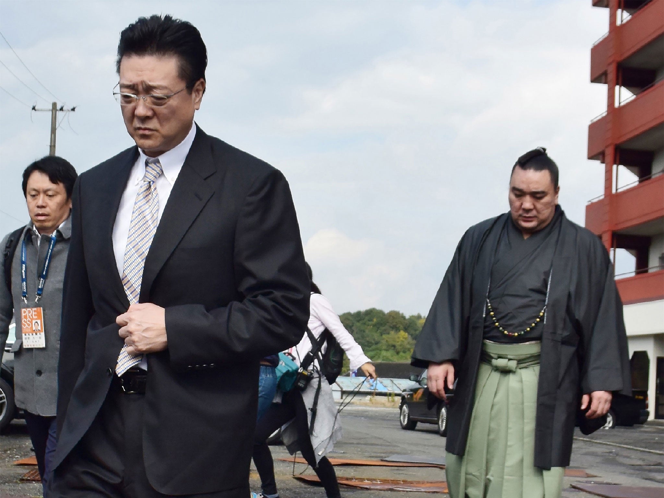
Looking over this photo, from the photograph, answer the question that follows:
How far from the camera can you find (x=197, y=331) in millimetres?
2375

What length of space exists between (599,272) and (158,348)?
2.94 metres

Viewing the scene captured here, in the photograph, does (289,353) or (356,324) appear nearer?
(289,353)

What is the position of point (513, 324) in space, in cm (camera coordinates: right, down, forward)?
(88, 37, 462)

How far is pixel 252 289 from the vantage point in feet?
8.09

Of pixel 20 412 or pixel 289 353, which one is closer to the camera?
pixel 289 353

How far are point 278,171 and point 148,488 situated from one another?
0.89 m

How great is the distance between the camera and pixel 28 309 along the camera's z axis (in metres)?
4.72

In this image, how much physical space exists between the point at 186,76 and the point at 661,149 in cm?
3408

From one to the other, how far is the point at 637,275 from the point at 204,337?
106ft

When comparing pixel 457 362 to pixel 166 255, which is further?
pixel 457 362

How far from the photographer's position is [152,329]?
7.82 ft

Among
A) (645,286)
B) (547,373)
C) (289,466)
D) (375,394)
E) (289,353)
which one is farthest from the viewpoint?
(375,394)

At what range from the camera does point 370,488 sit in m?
7.98

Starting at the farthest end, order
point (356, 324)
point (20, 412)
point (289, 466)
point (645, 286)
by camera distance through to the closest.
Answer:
1. point (356, 324)
2. point (645, 286)
3. point (20, 412)
4. point (289, 466)

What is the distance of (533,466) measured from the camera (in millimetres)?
4543

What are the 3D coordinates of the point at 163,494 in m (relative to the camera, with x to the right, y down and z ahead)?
(-0.42, 0.61, 2.36)

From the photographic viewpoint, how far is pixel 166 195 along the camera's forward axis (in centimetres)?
258

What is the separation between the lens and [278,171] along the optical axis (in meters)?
2.59

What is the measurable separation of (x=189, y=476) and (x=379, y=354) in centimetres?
7058

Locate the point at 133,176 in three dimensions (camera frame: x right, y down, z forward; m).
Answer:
(-0.56, -0.21, 2.70)

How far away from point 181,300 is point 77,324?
1.20 feet

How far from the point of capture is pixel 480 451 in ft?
15.4
